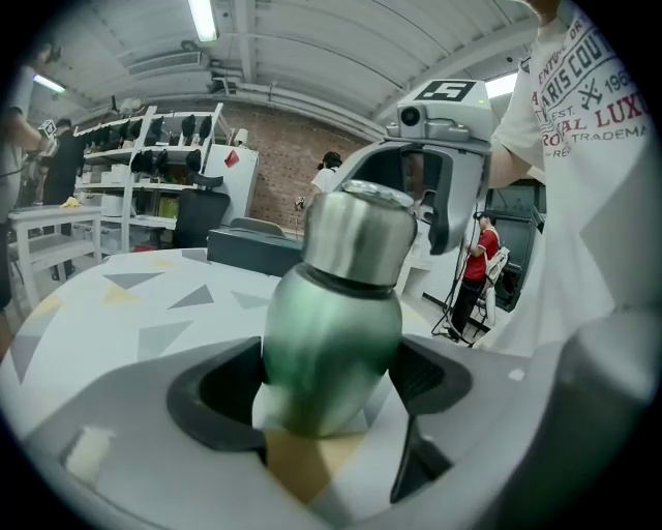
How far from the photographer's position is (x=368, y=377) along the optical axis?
3.11 inches

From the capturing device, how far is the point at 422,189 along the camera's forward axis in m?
0.136

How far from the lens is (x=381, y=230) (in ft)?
0.225

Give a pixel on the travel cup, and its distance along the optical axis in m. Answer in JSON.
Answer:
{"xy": [331, 343], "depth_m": 0.072}

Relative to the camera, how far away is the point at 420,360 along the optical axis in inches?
2.81

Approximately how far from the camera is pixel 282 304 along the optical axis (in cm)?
8.3

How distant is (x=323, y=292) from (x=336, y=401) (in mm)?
72

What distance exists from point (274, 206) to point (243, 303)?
2247 millimetres

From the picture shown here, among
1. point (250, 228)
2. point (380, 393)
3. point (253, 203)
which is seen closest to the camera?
point (380, 393)

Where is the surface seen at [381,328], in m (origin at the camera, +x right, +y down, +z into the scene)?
(0.029, 0.036, 0.077)

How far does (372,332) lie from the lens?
0.246 feet

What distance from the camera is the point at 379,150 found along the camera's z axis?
0.116m

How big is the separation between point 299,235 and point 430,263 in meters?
2.705

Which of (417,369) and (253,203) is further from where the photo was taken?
(253,203)

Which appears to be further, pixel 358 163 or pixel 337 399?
pixel 358 163

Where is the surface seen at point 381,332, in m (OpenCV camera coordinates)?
(0.029, 0.039, 0.077)

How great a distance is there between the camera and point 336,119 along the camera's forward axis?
1863mm

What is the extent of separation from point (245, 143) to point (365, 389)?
2.349 metres

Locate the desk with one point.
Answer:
(114, 321)
